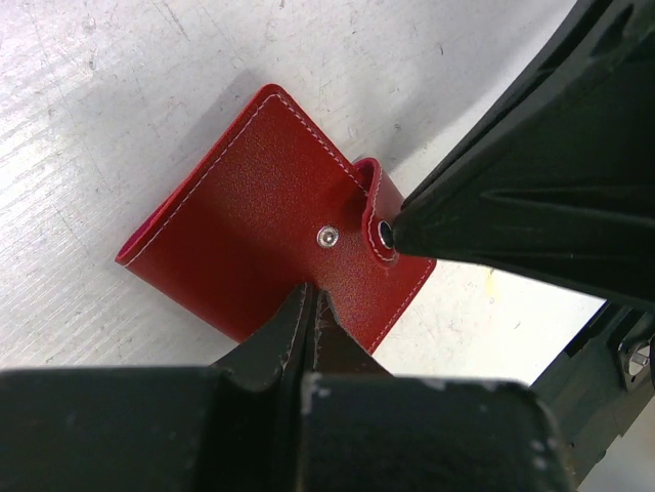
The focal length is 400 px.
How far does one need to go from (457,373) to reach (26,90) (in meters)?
0.23

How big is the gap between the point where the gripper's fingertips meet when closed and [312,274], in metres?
0.009

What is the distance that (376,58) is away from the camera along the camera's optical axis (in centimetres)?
15.5

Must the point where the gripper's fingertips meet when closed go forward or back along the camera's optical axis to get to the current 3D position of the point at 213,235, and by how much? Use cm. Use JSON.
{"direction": "back", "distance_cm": 2.3}

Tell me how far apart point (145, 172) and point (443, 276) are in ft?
0.47

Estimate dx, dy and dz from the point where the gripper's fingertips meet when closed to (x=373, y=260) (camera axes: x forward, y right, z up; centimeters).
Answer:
(0.8, 2.4, 1.3)

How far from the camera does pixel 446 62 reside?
170 millimetres

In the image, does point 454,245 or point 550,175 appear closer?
point 550,175

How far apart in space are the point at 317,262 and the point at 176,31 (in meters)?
0.09

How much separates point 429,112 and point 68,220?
0.468ft

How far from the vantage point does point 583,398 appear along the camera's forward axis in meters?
0.31

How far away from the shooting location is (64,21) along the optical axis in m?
0.11

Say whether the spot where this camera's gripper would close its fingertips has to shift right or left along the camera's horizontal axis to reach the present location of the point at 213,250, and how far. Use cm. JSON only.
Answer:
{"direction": "left", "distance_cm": 3.1}

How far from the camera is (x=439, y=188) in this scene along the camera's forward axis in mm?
112

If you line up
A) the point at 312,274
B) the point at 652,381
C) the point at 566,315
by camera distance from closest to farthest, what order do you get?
the point at 312,274
the point at 566,315
the point at 652,381

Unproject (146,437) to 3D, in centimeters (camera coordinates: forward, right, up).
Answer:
(3.1, -1.4, -1.4)

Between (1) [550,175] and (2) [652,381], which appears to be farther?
(2) [652,381]

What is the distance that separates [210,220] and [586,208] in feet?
0.34

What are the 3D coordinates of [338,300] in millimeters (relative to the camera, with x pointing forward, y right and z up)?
(155, 5, -19)

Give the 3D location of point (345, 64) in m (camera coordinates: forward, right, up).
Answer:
(0.150, 0.007, 0.069)

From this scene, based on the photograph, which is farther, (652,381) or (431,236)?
(652,381)

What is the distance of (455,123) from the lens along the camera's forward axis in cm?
18.2

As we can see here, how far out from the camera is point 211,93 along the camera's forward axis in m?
0.13

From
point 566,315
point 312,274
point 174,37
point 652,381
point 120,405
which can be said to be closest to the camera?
point 120,405

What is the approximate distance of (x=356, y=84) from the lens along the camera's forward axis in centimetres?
15.4

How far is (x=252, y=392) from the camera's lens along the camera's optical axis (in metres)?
0.04

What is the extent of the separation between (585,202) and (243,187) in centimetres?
9.4
